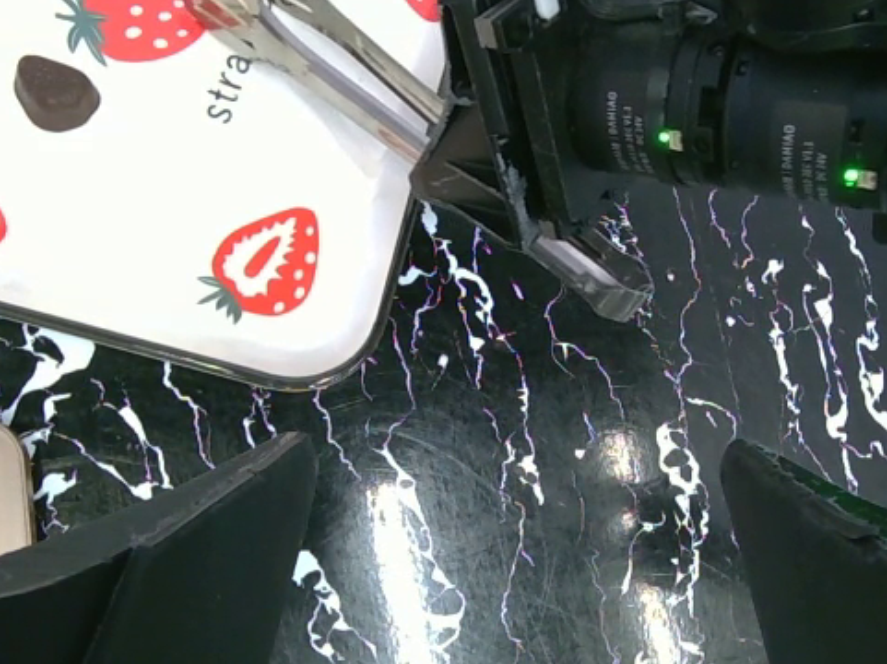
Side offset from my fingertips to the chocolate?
left: 8.4 in
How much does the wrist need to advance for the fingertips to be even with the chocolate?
8.6 in
